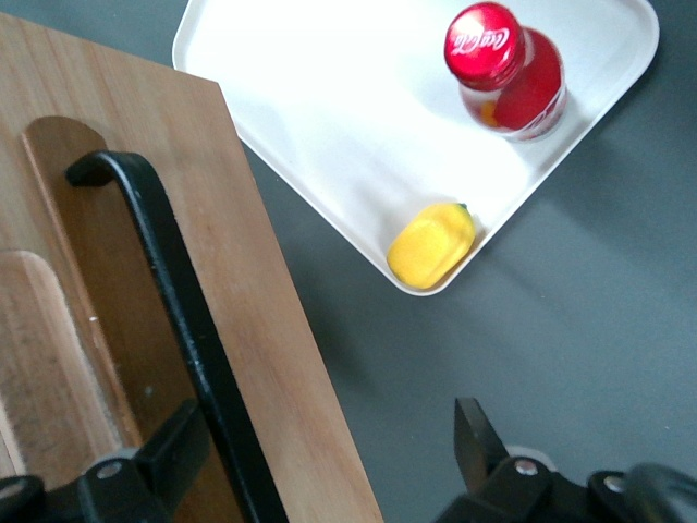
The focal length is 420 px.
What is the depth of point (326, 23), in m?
0.37
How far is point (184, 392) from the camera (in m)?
0.16
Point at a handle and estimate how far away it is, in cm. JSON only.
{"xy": [163, 283], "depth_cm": 13.3}
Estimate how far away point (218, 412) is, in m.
0.13
